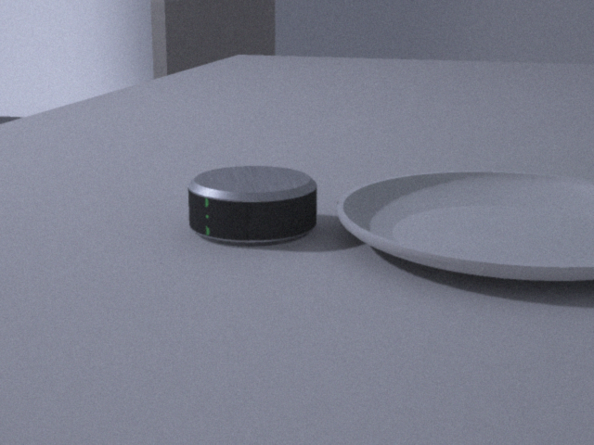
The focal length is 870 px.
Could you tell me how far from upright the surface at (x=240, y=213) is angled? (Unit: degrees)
0

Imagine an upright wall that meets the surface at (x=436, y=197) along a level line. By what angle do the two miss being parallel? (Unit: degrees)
72

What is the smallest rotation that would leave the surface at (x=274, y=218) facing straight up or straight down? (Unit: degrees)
90

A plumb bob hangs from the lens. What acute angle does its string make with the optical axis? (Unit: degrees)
74

